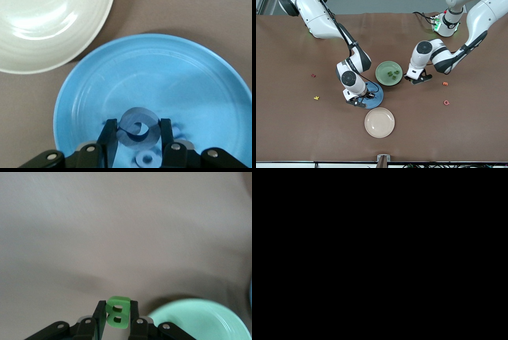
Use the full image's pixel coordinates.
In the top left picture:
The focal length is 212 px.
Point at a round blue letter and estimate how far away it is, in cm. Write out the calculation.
Position in the image: (138, 128)
Endpoints: (130, 147), (149, 110)
Span in the image = sqrt((149 - 130)^2 + (147 - 110)^2) = 42 px
True span ≈ 2.9 cm
Distance from the camera = focal length * true span / span in the image = 212 * 2.9 / 42 = 14.6 cm
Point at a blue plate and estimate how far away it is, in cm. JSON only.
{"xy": [205, 86], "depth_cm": 20.9}
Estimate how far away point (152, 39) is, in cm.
18.9
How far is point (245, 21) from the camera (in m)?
0.20
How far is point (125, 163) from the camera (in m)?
0.23
